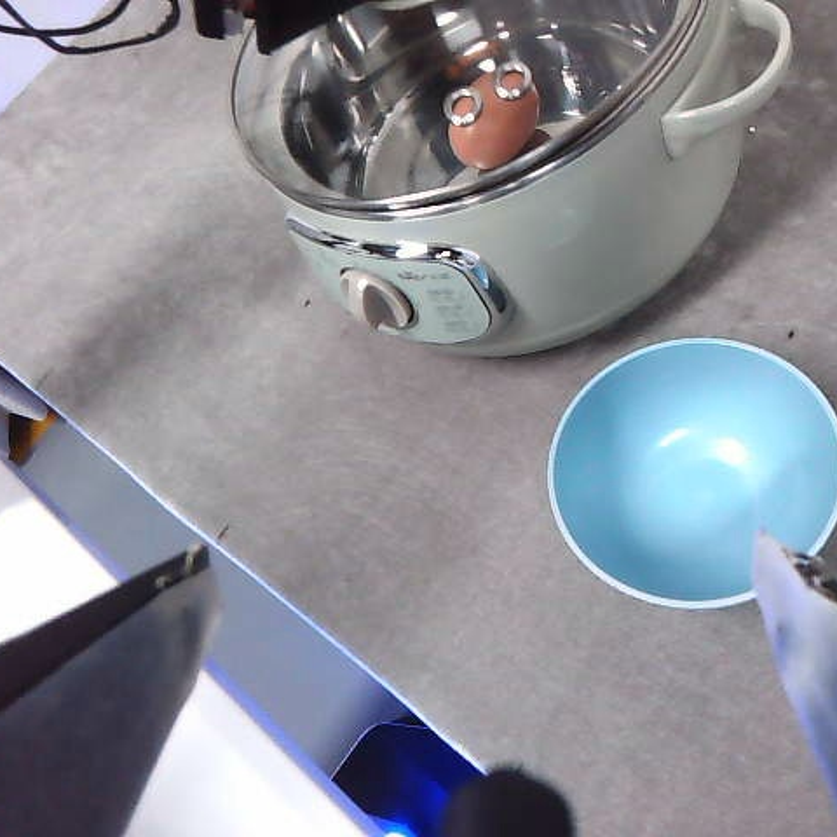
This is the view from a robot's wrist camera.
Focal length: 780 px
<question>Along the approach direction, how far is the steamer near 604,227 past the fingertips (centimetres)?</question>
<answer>Approximately 24 centimetres.</answer>
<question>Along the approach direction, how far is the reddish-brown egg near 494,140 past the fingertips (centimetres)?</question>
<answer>Approximately 33 centimetres.</answer>
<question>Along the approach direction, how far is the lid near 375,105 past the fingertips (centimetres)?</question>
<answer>Approximately 38 centimetres.</answer>
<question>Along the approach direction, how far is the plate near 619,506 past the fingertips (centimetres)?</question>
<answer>Approximately 21 centimetres.</answer>
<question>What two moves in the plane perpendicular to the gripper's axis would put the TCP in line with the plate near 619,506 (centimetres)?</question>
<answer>Right by 6 centimetres; down by 10 centimetres.</answer>
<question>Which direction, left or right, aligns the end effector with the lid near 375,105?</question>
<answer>Left.</answer>
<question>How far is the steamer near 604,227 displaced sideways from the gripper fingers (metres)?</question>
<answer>Right by 0.05 metres.</answer>
